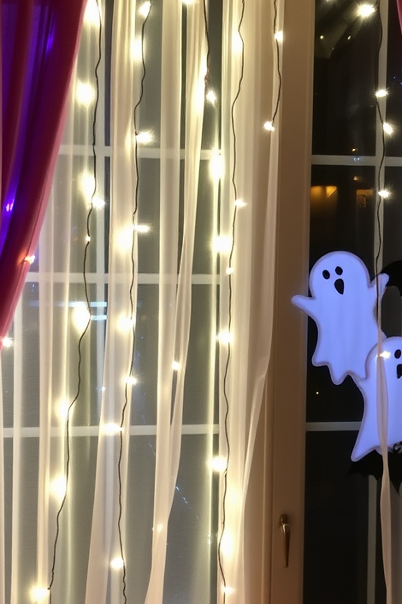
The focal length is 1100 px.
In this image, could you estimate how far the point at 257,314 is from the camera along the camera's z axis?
10.2 feet

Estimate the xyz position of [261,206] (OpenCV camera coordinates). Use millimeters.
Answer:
(171, -267, 3121)

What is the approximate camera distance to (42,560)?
2967mm

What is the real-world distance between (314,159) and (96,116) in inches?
26.5

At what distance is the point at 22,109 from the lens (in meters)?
2.92

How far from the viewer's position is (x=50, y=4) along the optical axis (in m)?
2.97

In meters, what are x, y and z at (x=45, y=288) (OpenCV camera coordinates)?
(-0.42, -0.03, 3.01)

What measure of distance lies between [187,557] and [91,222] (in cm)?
101

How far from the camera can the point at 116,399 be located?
301 centimetres

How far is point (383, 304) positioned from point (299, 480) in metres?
0.59

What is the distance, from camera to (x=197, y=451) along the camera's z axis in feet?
10.5

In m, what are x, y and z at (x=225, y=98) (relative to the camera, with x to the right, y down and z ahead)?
(0.07, -0.57, 3.15)

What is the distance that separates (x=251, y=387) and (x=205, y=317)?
254mm

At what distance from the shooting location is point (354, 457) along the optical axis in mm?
3314

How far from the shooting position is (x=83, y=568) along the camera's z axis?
3083 mm

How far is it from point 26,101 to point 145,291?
613 mm

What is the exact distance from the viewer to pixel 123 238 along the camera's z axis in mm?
3019

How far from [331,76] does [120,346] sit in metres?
1.04
